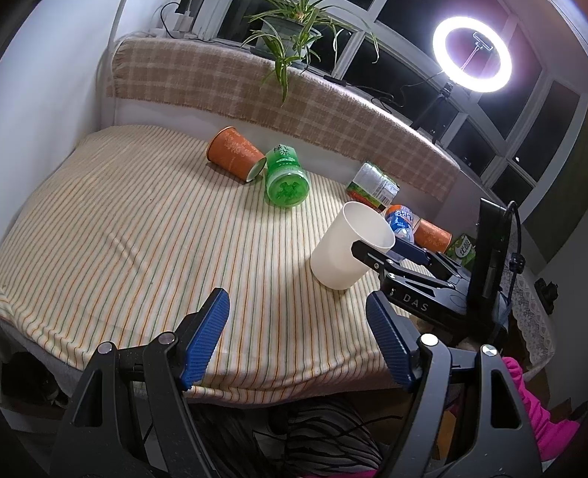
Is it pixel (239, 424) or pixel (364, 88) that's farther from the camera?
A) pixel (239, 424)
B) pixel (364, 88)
B
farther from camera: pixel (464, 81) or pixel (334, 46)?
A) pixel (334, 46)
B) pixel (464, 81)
A
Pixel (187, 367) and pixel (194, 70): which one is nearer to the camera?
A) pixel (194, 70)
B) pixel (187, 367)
B
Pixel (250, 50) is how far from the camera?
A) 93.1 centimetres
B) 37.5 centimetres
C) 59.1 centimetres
B
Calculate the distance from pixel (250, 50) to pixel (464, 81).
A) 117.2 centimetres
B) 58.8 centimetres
B
